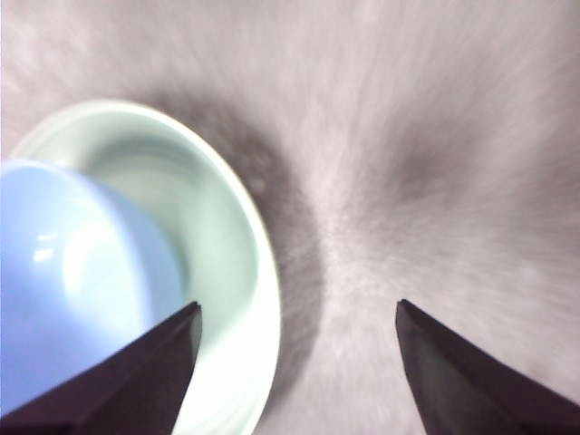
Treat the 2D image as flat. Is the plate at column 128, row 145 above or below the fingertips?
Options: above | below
above
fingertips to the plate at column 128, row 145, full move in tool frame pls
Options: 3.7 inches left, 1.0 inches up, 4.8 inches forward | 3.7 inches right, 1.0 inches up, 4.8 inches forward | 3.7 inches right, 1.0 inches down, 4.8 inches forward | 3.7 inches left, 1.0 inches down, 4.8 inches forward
3.7 inches left, 1.0 inches up, 4.8 inches forward
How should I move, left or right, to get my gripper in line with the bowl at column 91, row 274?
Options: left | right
left
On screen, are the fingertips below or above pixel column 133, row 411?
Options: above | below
above
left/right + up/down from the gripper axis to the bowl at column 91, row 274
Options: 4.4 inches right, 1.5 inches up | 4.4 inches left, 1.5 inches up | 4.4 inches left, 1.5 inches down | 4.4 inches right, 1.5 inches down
4.4 inches left, 1.5 inches down
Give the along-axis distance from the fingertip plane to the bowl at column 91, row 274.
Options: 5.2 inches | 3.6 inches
3.6 inches
